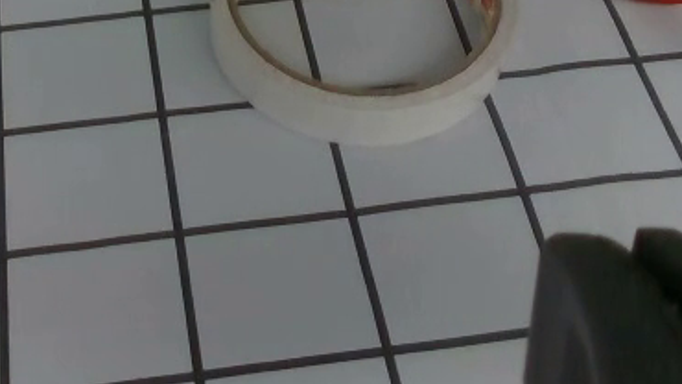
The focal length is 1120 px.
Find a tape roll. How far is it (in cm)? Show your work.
Location: (404, 111)
Endpoints: (211, 14), (515, 14)
Size in the image = 515 - 211 = 304 px
Physical size: about 9.4 cm
Distance from the camera = focal length * physical size / size in the image = 1120 * 9.4 / 304 = 34.6 cm
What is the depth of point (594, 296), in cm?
9.7
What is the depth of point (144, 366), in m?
0.296
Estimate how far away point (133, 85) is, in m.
0.356
